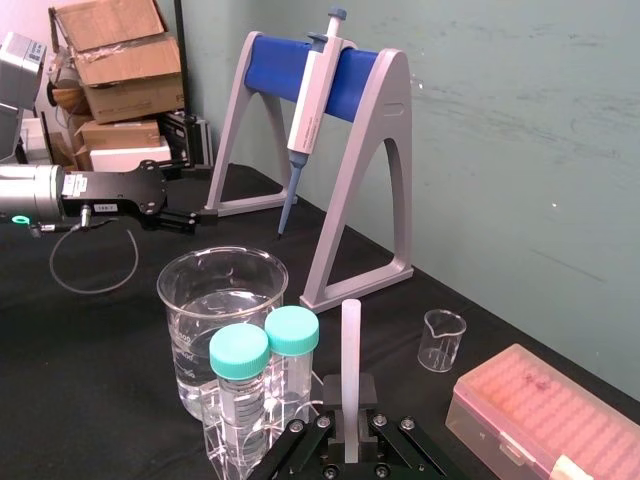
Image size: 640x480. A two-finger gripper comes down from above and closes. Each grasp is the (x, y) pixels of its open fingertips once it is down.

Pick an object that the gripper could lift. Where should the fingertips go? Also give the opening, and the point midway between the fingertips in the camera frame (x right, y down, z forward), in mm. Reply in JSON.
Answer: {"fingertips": [[408, 334], [469, 355]], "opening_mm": 60, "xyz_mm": [112, 96, 386]}

